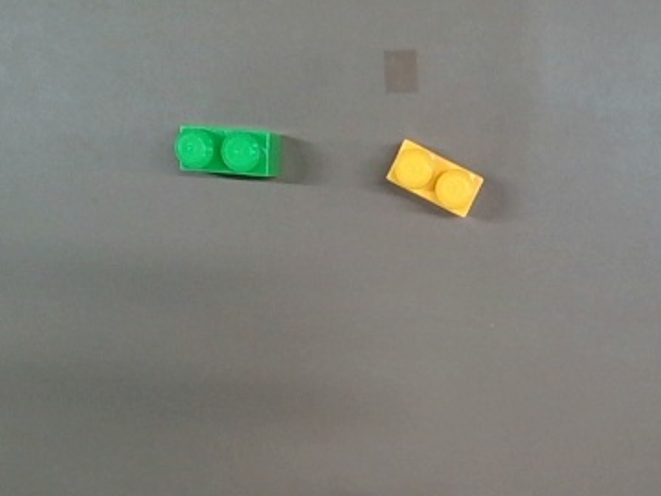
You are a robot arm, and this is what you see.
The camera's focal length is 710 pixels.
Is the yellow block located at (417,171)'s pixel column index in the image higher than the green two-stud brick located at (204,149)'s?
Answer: Yes.
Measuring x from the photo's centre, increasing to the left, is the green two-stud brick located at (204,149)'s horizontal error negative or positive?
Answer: Positive.
